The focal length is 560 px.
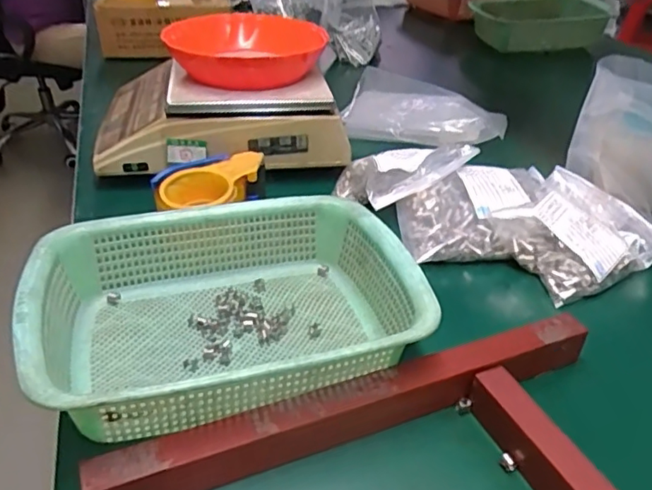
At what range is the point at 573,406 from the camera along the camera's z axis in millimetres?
457

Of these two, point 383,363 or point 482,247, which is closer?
point 383,363

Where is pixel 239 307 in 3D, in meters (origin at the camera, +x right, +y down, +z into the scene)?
(-0.080, 0.058, 0.522)

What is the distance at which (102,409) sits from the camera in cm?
35.7

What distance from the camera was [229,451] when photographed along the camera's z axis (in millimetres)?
364

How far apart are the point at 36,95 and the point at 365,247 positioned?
2.32 metres

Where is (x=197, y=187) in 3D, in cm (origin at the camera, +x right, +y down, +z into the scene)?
(-15.2, -6.8, 66.8)

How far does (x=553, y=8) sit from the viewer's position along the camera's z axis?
1303 millimetres

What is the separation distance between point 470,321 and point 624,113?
26.4 cm

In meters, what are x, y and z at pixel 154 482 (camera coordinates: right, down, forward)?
(-0.107, 0.149, 0.349)

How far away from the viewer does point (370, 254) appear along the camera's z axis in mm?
523

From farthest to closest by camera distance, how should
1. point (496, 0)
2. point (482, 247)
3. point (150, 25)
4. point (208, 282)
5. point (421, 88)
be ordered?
point (496, 0) > point (150, 25) > point (421, 88) > point (482, 247) > point (208, 282)

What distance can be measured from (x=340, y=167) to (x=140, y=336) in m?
0.37

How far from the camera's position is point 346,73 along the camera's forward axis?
1224 millimetres

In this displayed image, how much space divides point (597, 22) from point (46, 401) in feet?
4.26

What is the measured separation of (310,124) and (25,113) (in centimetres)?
226.2

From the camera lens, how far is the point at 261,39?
831mm

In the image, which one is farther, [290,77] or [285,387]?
[290,77]

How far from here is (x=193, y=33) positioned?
0.79 meters

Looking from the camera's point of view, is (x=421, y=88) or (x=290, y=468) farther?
(x=421, y=88)

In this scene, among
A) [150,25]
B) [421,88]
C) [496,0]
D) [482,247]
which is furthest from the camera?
[496,0]

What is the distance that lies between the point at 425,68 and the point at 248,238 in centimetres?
102.3

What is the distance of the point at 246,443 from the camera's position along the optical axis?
368 millimetres
